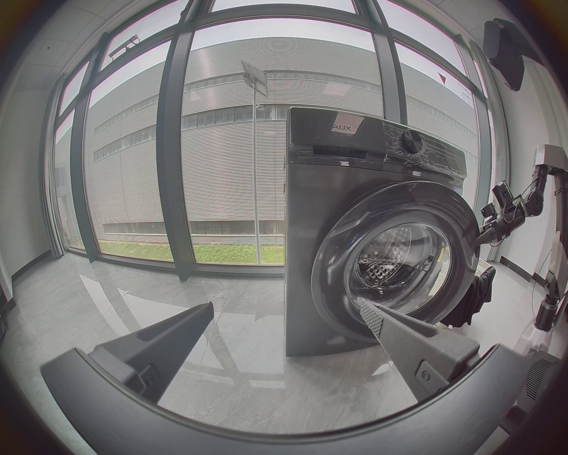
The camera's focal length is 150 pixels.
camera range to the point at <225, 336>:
60.8 centimeters.
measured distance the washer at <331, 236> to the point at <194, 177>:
99.5 centimeters.
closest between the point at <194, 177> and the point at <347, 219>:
The point at <347, 219>.
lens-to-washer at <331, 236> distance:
30.9 centimeters.
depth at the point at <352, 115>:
26.4 centimeters.
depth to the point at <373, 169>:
29.5 centimeters.
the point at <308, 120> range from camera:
26.6 centimeters.
